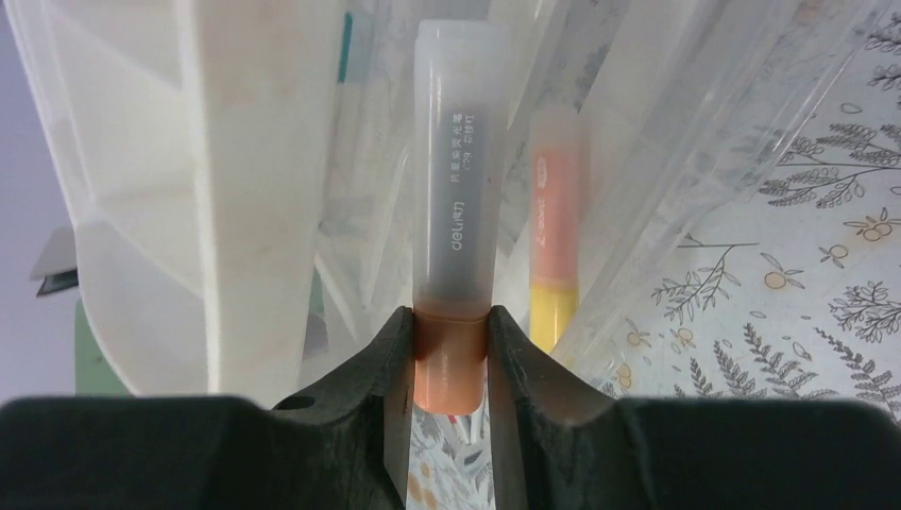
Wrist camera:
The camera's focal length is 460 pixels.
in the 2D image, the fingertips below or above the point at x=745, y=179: below
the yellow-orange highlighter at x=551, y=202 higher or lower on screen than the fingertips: higher
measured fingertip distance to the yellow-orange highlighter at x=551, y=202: 8 cm
